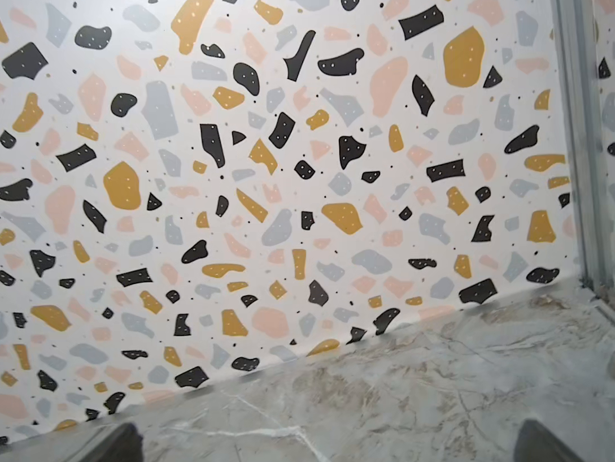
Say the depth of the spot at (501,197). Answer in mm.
Somewhere near 529 mm.

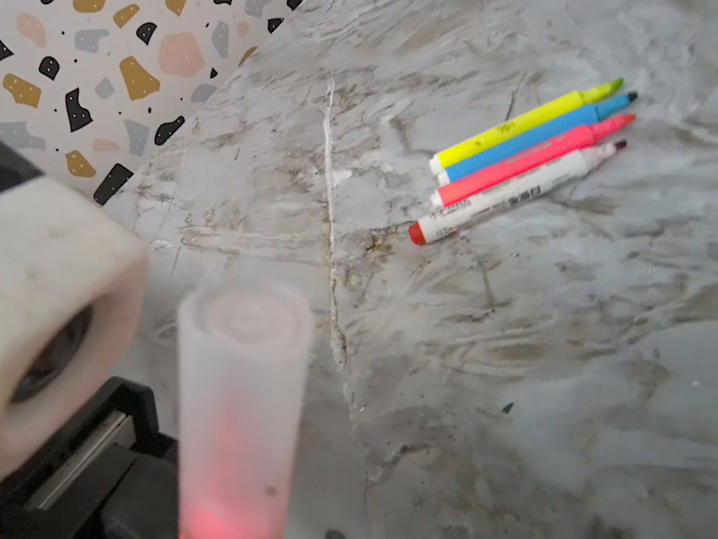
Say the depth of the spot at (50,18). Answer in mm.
Somewhere near 482 mm.

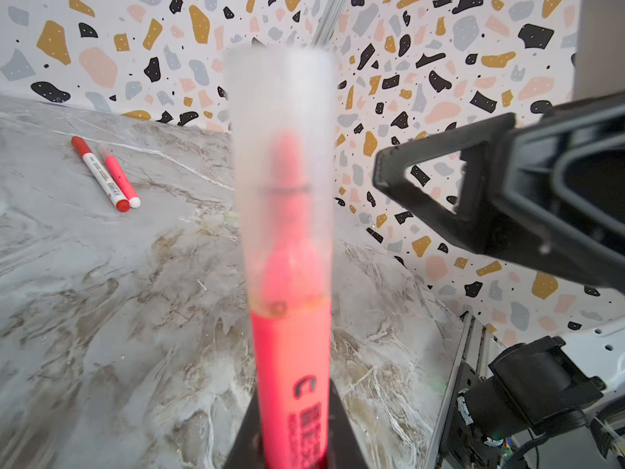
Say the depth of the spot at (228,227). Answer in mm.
Somewhere near 424 mm.

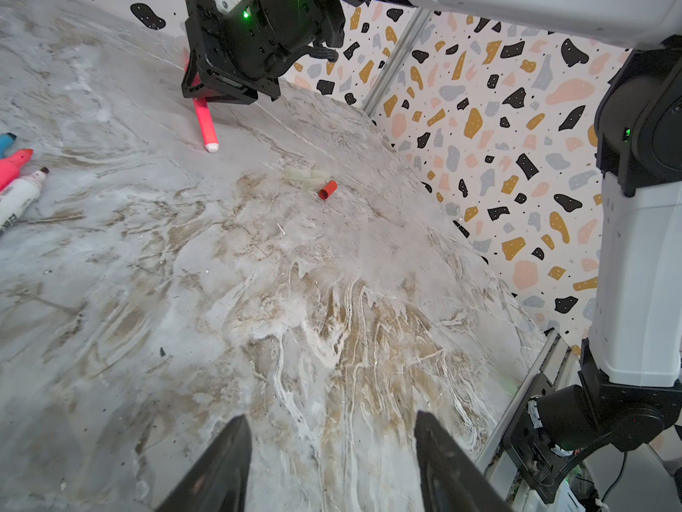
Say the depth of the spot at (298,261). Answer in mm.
Somewhere near 330 mm.

